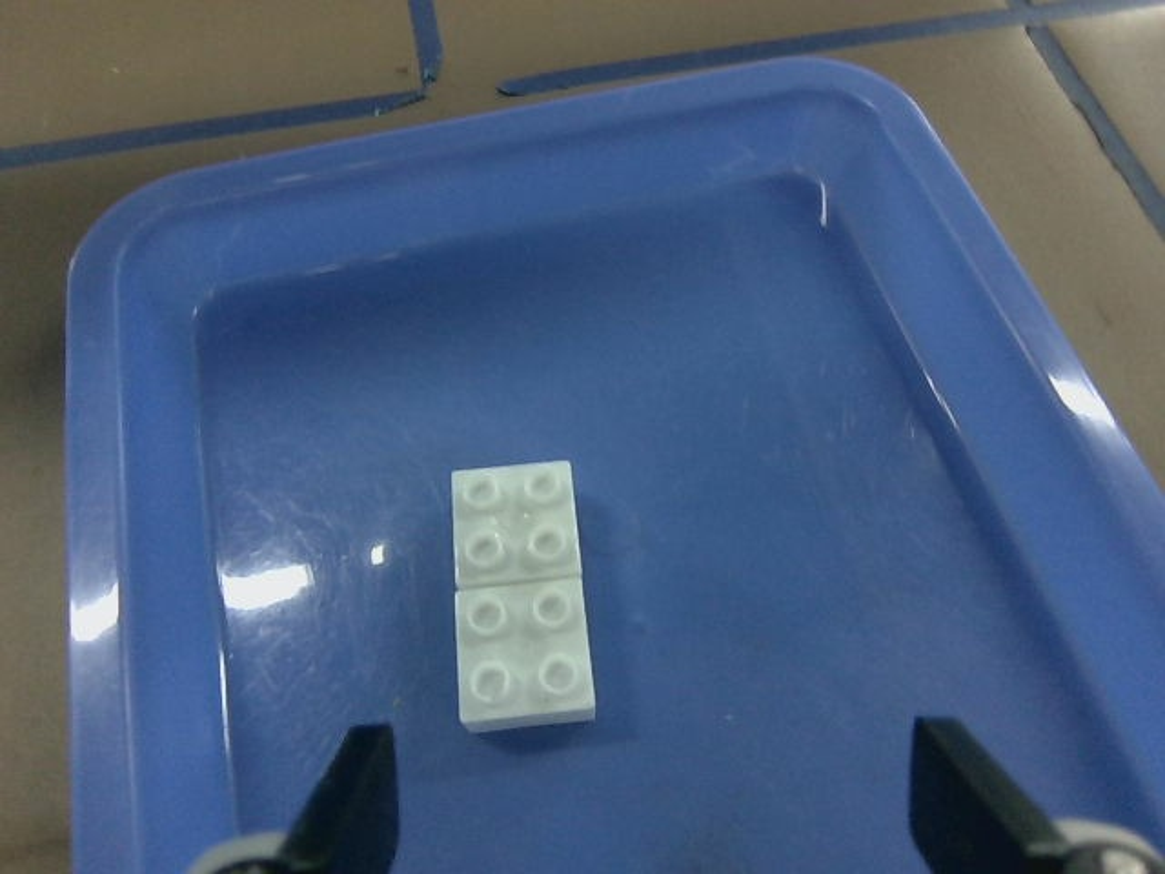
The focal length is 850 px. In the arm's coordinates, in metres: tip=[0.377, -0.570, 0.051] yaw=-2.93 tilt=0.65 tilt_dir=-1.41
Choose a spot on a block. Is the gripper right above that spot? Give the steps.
Block: at (523, 650)
Spot straight below the gripper: (628, 788)
Offset right in the picture ~ -0.026 m
Offset up in the picture ~ 0.029 m
Picture right, in the arm's axes = (cos(yaw), sin(yaw)) = (cos(-2.93), sin(-2.93)) = (-0.978, -0.210)
Picture up, in the arm's axes = (-sin(yaw), cos(yaw)) = (0.210, -0.978)
Move = offset right * picture right + offset up * picture up = -0.026 * (-0.978, -0.210) + 0.029 * (0.210, -0.978) = (0.032, -0.023) m
Goal = tip + move = (0.377, -0.570) + (0.032, -0.023) = (0.409, -0.593) m
Distance to move = sqrt(0.032**2 + (-0.023)**2) = 0.039 m
Lined up (within 0.02 m)? 0.039 >= 0.02, so no
